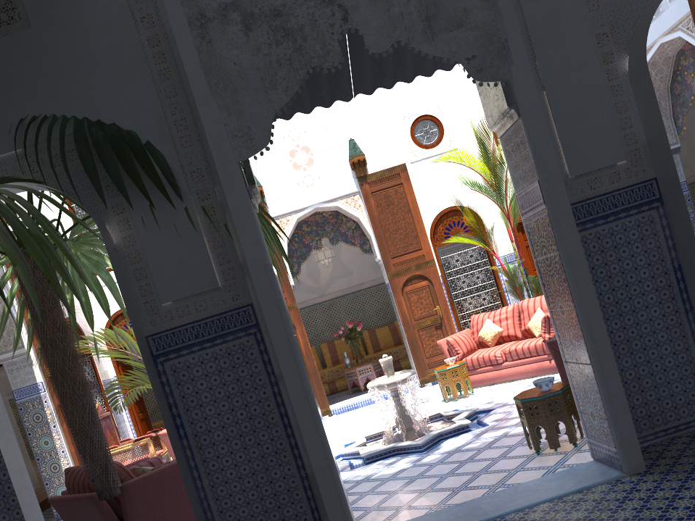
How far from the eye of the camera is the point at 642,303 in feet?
9.14

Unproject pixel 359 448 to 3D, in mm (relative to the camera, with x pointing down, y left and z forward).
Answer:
(1424, -92, 4678)

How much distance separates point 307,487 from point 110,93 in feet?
6.04

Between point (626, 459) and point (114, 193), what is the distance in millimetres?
2338

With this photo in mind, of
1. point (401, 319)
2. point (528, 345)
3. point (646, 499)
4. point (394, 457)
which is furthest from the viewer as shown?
point (401, 319)

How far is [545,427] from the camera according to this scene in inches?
129

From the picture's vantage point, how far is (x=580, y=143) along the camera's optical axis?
9.33 ft

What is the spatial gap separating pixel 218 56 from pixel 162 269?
86cm

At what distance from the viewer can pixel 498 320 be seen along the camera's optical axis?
637 centimetres

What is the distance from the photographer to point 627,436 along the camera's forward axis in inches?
95.7

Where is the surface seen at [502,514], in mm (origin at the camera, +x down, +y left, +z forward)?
(990, -609, 2376)

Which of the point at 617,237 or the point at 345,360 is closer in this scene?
the point at 617,237

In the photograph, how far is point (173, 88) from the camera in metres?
2.78

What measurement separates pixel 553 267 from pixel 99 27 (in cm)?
210

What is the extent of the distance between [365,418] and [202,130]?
167 inches

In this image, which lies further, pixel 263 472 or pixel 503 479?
pixel 503 479

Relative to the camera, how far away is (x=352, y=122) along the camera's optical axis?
24.9 ft

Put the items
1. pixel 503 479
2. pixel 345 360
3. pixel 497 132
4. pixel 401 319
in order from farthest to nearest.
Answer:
pixel 345 360 → pixel 401 319 → pixel 503 479 → pixel 497 132

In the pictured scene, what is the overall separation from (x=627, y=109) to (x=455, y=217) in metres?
4.67

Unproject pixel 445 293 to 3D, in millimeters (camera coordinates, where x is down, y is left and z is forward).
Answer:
(390, -1130, 7412)

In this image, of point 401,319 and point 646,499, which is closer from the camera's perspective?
point 646,499

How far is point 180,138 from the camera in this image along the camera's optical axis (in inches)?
109

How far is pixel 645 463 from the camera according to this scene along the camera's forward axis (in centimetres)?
250
